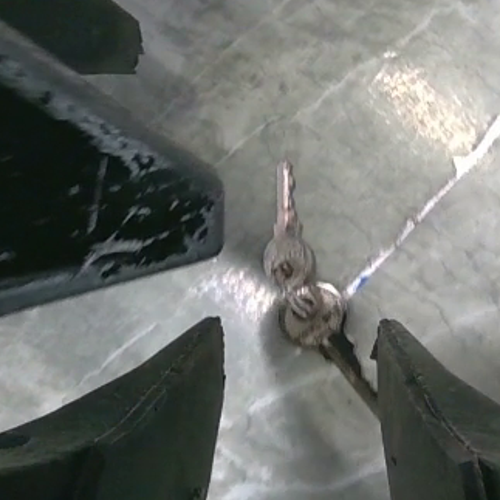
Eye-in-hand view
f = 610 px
measured fingertip distance to the small metal key at (290, 260):
1 inch
